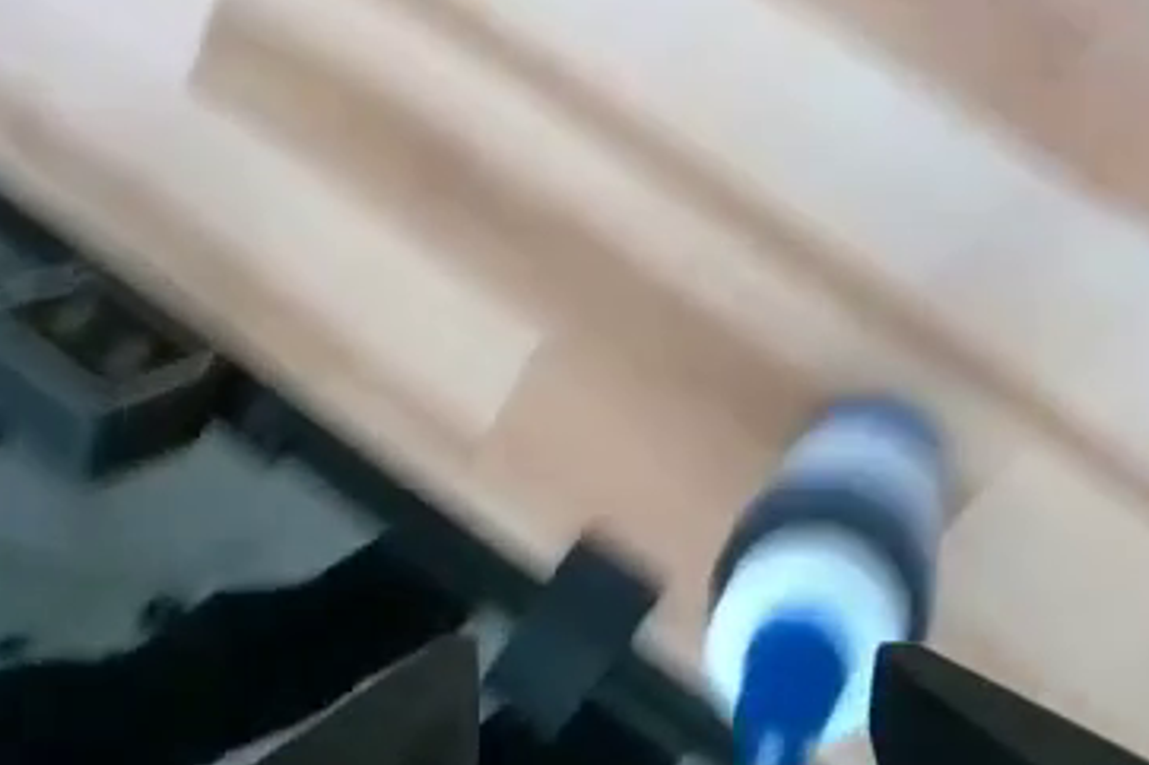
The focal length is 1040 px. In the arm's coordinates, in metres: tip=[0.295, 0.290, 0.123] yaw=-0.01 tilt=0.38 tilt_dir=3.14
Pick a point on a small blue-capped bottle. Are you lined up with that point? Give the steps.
Small blue-capped bottle: pixel (817, 579)
Going straight down, the gripper lands at: (802, 488)
Offset right in the image ≈ 0.007 m
Offset up in the image ≈ -0.007 m
Image right, in the arm's axes = (cos(yaw), sin(yaw)) = (cos(-0.01), sin(-0.01)) = (1.000, -0.010)
Image up, in the arm's axes = (-sin(yaw), cos(yaw)) = (0.010, 1.000)
Move = offset right × image right + offset up × image up = 0.007 × (1.000, -0.010) + (-0.007) × (0.010, 1.000) = (0.007, -0.007) m
Goal = tip + move = (0.295, 0.290) + (0.007, -0.007) = (0.302, 0.283) m
Distance to move = √(0.007² + (-0.007)²) = 0.010 m
Lined up (within 0.02 m)? 0.010 < 0.02, so yes
